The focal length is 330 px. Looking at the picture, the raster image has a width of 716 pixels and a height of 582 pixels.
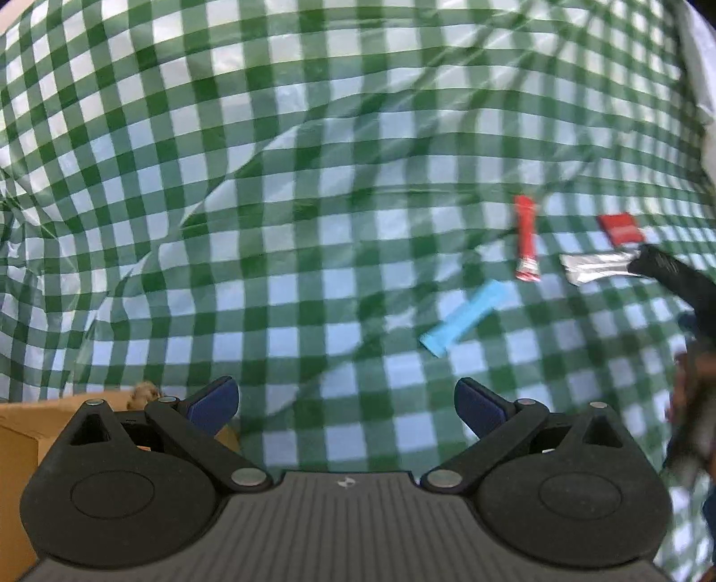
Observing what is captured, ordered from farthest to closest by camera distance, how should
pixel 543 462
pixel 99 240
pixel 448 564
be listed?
pixel 99 240
pixel 543 462
pixel 448 564

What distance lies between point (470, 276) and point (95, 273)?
0.473 m

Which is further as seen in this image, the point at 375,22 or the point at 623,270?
the point at 623,270

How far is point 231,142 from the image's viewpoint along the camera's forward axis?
0.306 m

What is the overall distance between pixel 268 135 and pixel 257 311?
0.593 ft

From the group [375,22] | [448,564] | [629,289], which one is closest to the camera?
[448,564]

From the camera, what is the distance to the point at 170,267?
313 mm

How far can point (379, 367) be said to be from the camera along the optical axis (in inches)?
11.49

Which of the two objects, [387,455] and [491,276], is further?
[491,276]

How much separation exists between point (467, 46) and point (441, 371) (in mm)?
324

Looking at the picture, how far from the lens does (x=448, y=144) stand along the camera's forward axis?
1.006ft

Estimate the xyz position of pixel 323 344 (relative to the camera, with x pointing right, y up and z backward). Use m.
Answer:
(-0.024, -0.042, -0.306)

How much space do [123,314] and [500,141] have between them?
1.546 feet

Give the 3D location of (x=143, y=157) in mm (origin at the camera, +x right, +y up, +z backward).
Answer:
(-233, 160, -300)

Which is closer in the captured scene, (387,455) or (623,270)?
(387,455)

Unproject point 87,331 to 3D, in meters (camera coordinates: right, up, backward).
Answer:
(-0.335, -0.042, -0.329)

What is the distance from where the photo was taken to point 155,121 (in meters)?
0.277

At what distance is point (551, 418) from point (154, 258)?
1.179 feet

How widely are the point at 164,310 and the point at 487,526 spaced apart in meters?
0.368

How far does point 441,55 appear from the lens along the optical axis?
0.255 m

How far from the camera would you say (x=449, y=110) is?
283 millimetres

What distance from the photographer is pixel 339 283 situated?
33.0 cm

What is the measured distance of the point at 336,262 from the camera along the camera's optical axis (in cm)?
33.5
